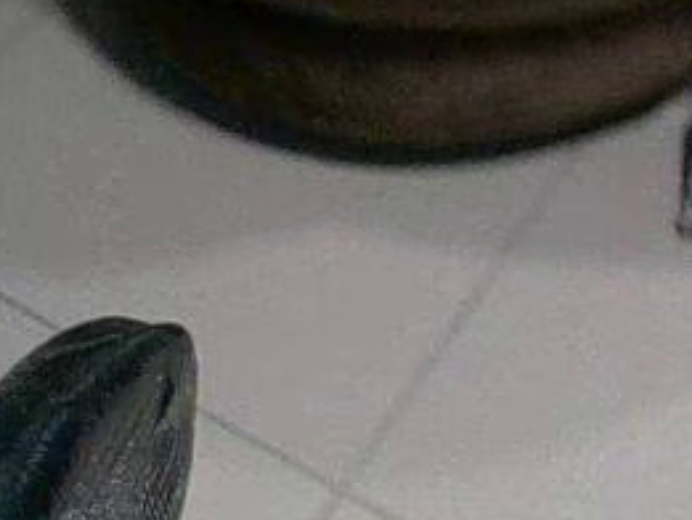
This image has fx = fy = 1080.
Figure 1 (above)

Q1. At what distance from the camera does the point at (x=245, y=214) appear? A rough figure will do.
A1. 100 centimeters.

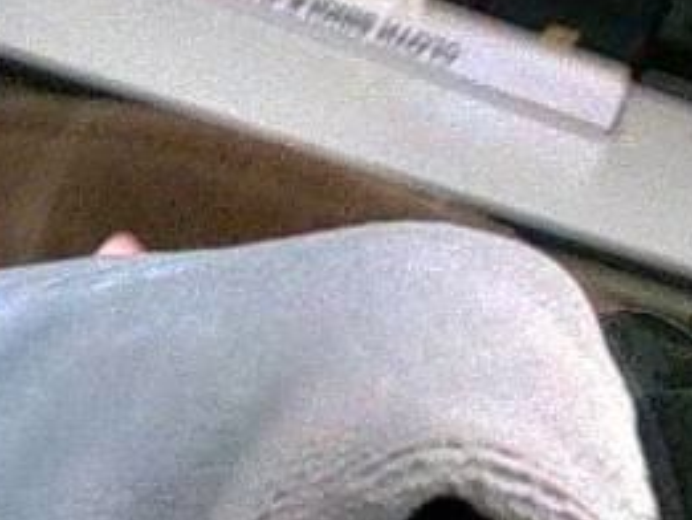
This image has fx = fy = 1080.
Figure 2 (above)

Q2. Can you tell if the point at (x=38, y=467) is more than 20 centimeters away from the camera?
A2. No.

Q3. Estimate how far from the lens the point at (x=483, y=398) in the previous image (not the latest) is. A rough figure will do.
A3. 88 centimeters.

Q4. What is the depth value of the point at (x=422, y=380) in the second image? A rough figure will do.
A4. 7 centimeters.

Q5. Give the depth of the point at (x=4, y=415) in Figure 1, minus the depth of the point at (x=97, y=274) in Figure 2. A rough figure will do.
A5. -4 centimeters.

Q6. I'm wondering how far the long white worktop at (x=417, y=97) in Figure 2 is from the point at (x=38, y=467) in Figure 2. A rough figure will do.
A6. 98 centimeters.

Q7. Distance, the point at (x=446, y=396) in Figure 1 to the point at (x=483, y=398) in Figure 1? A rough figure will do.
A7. 3 centimeters.

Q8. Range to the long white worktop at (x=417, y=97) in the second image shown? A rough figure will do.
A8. 105 centimeters.

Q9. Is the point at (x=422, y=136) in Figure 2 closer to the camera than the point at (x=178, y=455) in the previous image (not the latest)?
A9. No.

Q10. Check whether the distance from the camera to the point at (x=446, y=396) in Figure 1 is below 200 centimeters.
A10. Yes.

